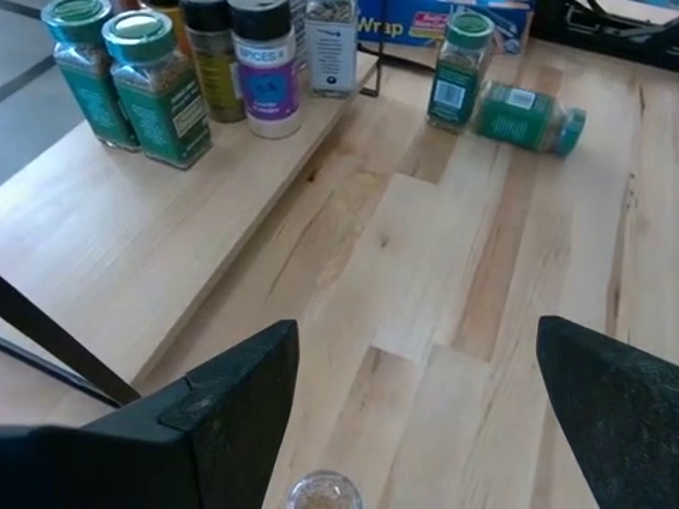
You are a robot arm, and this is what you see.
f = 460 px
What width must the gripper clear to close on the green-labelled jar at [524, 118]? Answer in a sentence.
The real-world width of the green-labelled jar at [524, 118] is close to 2.1 in.
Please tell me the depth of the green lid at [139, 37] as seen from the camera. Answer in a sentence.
The distance between the lens and the green lid at [139, 37] is 11.6 in.
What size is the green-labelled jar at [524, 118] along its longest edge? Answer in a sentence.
The longest side of the green-labelled jar at [524, 118] is approximately 4.1 in.
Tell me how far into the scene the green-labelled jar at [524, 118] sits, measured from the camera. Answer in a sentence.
From where the picture was taken, the green-labelled jar at [524, 118] is about 18.0 in away.
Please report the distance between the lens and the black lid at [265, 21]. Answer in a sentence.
The black lid at [265, 21] is at a depth of 12.7 in.
